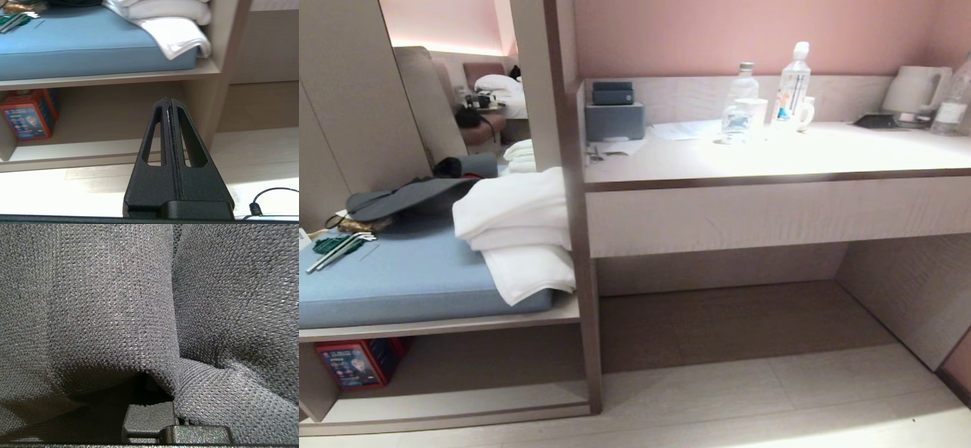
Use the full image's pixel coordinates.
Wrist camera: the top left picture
> How far is the shoe shelf near (100, 115) from point (138, 31)?
[A] 34.2 cm
[B] 50.4 cm
B
> How far is point (150, 74) from point (284, 49)?
[A] 53.0 cm
[B] 175.4 cm
[C] 96.4 cm
[D] 319.1 cm
C
> How far is point (228, 152) from point (131, 150)?
[A] 23.8 cm
[B] 43.4 cm
B
> How far is point (237, 112) from point (107, 177)?
[A] 141.3 cm
[B] 74.4 cm
[C] 39.2 cm
B
> depth from camera for the shoe shelf near (100, 115)
[A] 157.7 cm
[B] 97.9 cm
[C] 254.0 cm
B
> Given 60 cm, is point (228, 152) nearer the camera than that?
[A] Yes
[B] No
B
